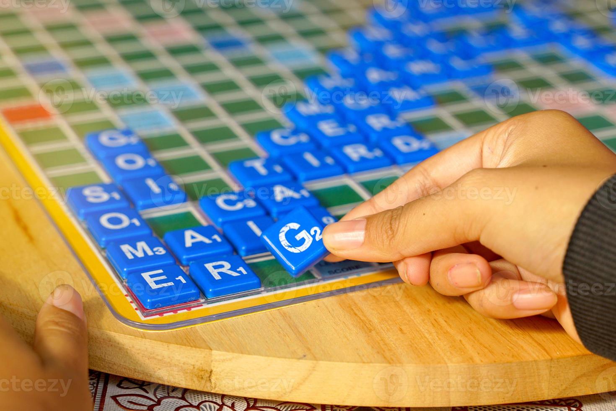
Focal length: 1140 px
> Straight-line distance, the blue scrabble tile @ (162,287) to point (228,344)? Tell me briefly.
It comes to 2.7 cm.
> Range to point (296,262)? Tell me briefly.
Roughly 30.6 cm.
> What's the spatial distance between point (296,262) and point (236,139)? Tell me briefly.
My estimate is 9.4 cm.
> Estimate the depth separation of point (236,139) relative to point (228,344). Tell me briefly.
The gap is 10.4 cm.
